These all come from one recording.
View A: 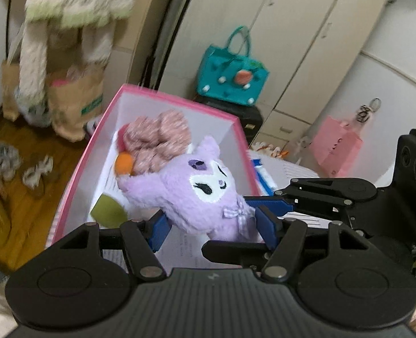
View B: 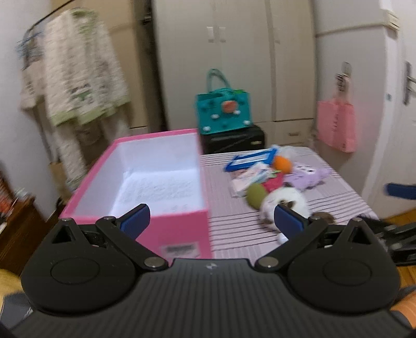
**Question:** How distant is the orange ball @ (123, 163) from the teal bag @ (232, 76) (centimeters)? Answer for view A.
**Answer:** 73.6 centimetres.

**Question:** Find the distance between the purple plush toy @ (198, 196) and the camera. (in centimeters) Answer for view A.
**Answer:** 13.8 centimetres.

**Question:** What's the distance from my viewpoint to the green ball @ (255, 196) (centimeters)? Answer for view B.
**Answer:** 35.5 centimetres.

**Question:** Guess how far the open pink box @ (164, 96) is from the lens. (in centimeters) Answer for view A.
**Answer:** 32.3 centimetres.

